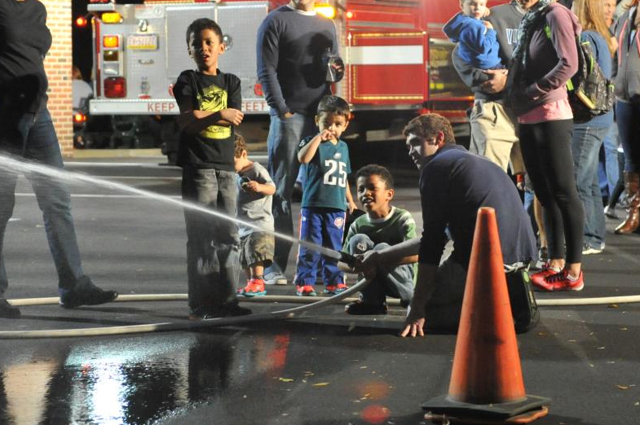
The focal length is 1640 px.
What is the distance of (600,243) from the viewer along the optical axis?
35.1 ft

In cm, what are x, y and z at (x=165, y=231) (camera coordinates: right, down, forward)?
(-119, 15, 1258)

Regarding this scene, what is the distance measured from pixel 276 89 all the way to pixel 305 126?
0.27 m

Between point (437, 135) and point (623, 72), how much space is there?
4092mm

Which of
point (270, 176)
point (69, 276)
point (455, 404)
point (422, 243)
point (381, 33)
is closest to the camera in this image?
point (455, 404)

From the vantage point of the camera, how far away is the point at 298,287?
9177mm

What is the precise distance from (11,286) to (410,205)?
5165 millimetres

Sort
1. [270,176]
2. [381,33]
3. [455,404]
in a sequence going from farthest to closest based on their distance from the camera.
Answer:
[381,33] > [270,176] > [455,404]

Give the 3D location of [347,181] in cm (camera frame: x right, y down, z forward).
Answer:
(16, -17, 926)

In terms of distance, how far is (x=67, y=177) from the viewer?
28.1 feet

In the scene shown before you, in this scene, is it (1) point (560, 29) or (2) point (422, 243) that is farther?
(1) point (560, 29)

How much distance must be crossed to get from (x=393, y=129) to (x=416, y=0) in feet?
7.01

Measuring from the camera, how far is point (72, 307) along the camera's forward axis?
866cm

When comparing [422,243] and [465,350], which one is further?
[422,243]

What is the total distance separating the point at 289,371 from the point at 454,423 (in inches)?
47.8

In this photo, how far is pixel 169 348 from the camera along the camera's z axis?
24.4 feet

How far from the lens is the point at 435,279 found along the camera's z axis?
7.47 m

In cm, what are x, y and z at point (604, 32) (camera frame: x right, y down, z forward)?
(194, -122, 1112)

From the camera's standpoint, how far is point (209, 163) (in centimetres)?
828

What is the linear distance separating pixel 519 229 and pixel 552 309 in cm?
103

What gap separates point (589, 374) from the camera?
22.0 ft

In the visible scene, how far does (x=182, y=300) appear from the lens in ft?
29.3
